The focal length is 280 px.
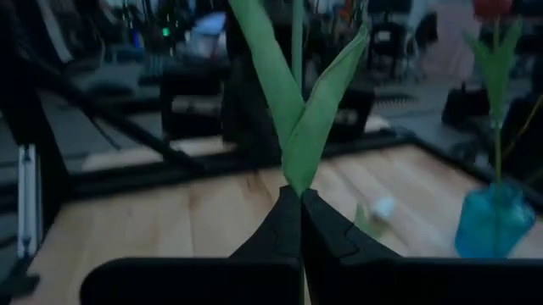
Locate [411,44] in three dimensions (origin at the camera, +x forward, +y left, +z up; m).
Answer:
(4.469, -2.262, 1.790)

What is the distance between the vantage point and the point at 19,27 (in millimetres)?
347

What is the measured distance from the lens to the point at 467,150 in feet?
1.879

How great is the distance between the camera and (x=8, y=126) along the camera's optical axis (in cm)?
37.2

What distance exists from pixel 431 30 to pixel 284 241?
5.469m

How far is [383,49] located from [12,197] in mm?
4876

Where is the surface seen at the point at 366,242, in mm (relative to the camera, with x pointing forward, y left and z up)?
(64, -22, -21)

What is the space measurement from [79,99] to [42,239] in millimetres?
203

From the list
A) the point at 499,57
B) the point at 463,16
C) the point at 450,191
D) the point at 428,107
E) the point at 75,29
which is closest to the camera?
the point at 499,57

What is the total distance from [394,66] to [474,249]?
4.821m

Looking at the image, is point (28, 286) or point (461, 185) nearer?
point (28, 286)

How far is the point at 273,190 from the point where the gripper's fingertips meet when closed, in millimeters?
380

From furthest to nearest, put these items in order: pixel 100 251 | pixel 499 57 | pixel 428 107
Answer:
pixel 428 107 → pixel 100 251 → pixel 499 57

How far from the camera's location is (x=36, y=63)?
358mm

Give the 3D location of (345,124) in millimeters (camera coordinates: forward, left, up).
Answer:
(261, -68, 28)

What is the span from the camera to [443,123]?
295.1cm

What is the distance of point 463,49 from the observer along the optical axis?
4409mm

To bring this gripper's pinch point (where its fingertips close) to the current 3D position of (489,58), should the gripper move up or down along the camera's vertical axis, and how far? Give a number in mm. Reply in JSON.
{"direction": "up", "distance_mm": 123}

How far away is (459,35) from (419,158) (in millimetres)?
5030

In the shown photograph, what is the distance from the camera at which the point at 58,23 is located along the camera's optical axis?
3.853 meters

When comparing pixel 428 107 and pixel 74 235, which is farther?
pixel 428 107

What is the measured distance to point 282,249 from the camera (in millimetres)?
61

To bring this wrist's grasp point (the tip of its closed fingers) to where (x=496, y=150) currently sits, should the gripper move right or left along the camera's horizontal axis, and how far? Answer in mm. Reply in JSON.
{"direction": "right", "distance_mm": 250}

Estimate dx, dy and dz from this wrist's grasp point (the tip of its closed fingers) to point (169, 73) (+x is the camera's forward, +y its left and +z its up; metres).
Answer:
(0.105, 0.092, 0.081)

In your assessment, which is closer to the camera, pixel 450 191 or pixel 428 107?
pixel 450 191

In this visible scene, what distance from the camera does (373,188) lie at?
1.618 ft

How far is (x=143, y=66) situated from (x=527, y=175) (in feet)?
7.955
